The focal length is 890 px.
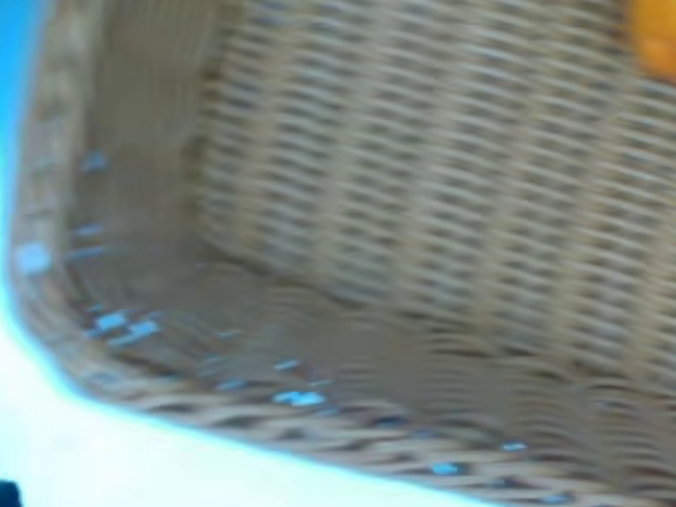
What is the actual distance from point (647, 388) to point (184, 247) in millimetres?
144

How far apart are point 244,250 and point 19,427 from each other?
9.4 cm

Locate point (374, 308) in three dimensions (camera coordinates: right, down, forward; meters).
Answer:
(0.011, 0.017, 0.269)

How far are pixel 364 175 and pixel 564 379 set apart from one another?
3.32 inches

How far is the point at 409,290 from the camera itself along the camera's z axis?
0.268 m

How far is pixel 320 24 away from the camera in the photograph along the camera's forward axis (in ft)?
0.861

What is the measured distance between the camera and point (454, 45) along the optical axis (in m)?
0.264

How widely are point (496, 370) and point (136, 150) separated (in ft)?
0.386

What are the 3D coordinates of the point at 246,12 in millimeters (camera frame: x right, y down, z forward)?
(-26, -69, 261)

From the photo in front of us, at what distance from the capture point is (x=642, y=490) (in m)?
0.220

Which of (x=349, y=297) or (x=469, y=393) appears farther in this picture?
(x=349, y=297)

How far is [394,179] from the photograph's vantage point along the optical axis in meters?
0.268

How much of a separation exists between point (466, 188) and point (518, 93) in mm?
31

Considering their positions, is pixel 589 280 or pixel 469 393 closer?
pixel 469 393

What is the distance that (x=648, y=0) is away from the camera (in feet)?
0.751

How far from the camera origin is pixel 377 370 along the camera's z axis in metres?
0.237

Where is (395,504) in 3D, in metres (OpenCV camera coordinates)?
(0.019, 0.083, 0.293)

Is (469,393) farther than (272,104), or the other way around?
(272,104)

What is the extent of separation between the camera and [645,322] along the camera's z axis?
0.267 metres

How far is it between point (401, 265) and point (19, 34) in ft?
0.445

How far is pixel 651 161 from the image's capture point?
0.263 meters
